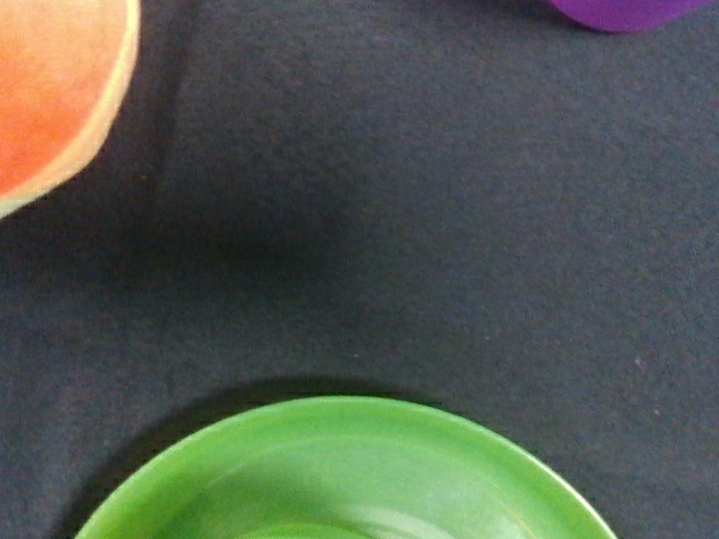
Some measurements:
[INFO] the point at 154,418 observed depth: 23 cm
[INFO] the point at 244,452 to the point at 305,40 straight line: 13 cm
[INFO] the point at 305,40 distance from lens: 23 cm
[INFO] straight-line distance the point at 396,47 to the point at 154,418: 14 cm
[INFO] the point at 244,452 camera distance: 22 cm
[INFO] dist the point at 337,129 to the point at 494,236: 6 cm
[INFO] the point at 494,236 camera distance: 22 cm
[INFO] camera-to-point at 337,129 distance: 23 cm
